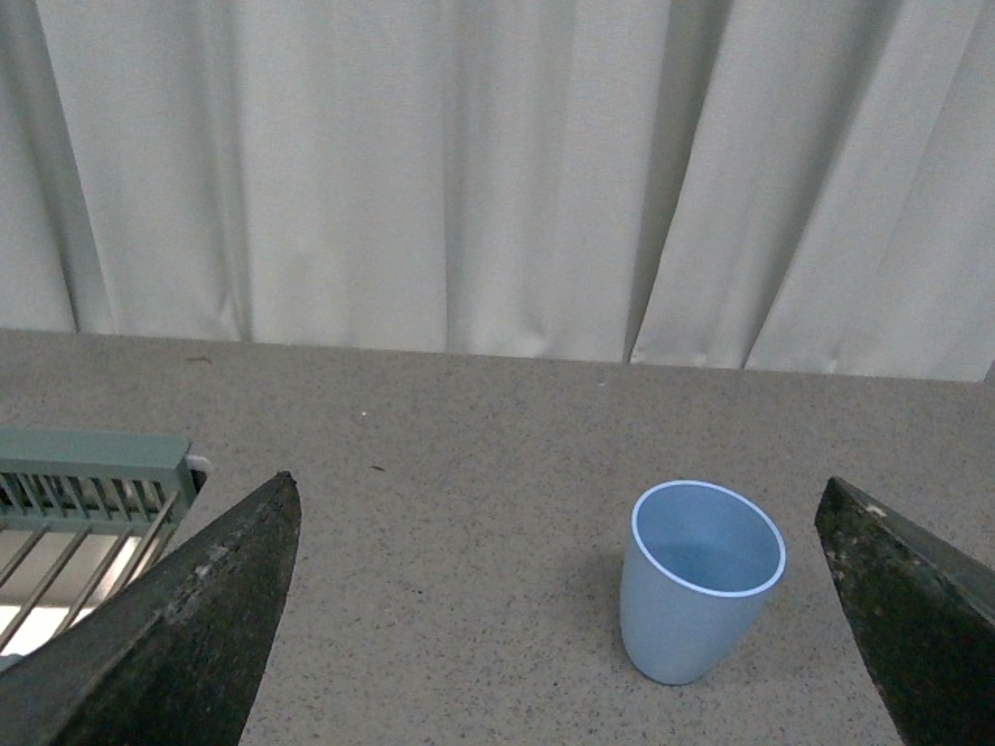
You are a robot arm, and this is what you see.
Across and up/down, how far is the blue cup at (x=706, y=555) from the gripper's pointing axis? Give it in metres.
Right by 0.117 m and down by 0.206 m
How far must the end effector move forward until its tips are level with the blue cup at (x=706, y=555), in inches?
About 7.5 in
